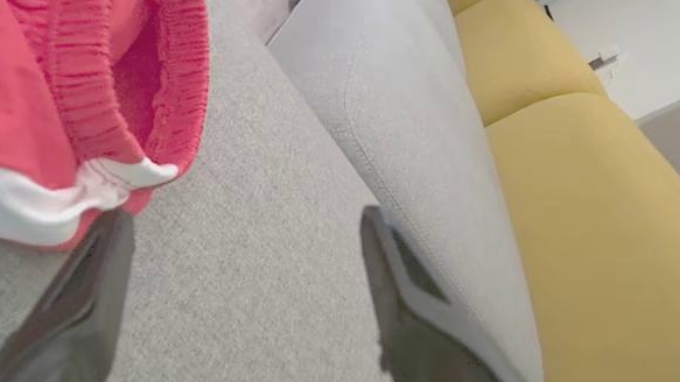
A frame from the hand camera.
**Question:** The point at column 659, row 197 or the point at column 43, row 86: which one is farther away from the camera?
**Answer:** the point at column 659, row 197

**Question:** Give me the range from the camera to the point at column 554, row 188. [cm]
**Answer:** 135.1 cm

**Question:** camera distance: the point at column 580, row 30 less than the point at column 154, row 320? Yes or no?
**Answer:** no

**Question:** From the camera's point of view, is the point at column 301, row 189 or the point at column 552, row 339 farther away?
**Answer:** the point at column 552, row 339

